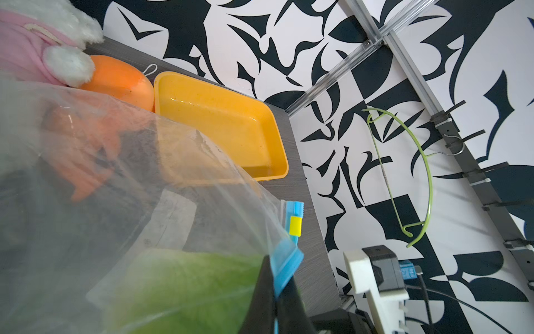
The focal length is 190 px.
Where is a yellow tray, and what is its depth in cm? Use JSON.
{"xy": [229, 116], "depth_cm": 56.8}
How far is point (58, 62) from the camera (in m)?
0.24
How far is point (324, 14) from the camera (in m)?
0.53
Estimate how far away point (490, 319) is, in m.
0.43
